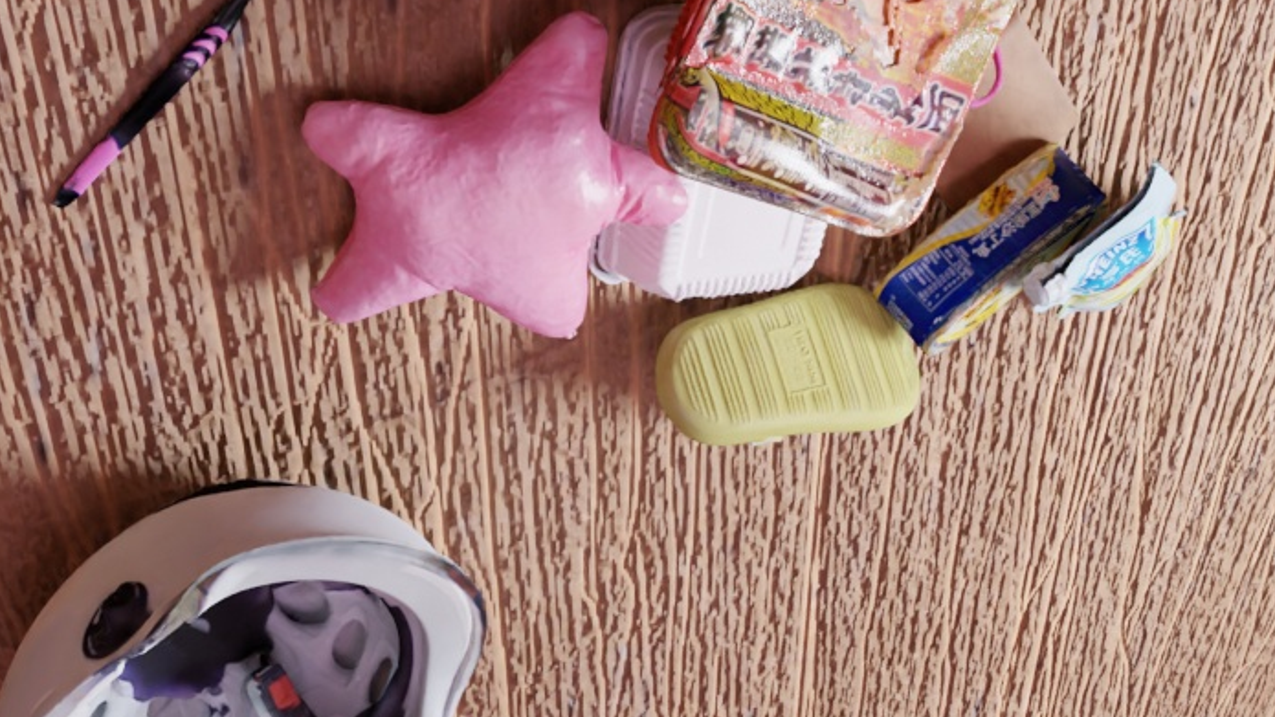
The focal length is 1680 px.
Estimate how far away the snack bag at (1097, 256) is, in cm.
102.6
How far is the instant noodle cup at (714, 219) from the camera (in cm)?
90.9
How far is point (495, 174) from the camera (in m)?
0.806
